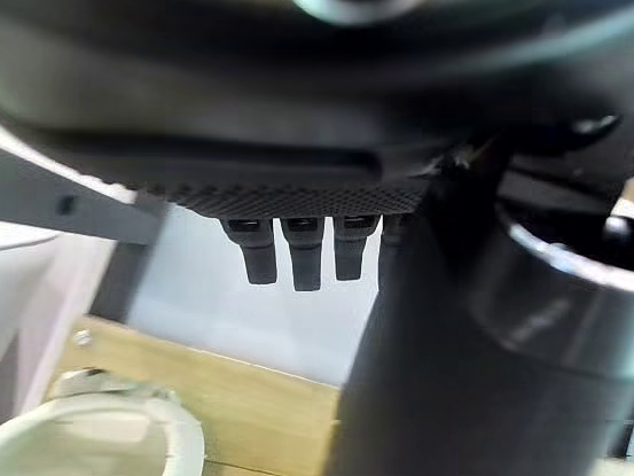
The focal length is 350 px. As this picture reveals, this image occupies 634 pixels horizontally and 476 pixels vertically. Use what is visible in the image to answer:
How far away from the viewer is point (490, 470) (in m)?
0.062

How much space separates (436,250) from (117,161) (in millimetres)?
58

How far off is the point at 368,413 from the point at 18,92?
86 mm

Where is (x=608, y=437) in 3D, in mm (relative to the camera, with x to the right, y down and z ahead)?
(54, 37, 61)

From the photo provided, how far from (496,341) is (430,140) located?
36mm

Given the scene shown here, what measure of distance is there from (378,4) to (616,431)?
8.3 centimetres

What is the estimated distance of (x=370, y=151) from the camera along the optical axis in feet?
0.196

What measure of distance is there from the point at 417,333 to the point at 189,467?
0.729 feet

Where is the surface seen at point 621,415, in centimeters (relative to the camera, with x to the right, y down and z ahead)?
(5.5, 3.2, 5.9)

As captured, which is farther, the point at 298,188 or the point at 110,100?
the point at 298,188

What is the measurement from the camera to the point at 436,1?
43 mm

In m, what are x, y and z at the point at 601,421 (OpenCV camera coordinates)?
(0.051, 0.033, 0.059)

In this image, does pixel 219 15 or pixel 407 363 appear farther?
pixel 407 363

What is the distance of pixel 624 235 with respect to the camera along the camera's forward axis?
0.059 m

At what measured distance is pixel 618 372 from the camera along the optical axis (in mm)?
55

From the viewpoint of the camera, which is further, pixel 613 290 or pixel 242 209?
pixel 242 209

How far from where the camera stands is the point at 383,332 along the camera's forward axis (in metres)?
0.075

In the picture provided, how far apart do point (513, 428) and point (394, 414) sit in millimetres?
22

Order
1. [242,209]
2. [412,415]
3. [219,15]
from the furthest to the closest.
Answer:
1. [242,209]
2. [412,415]
3. [219,15]

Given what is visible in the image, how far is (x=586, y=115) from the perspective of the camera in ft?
0.172

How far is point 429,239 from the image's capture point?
6.4 centimetres

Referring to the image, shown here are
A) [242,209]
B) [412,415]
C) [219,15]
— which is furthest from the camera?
[242,209]

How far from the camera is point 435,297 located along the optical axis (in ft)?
0.211
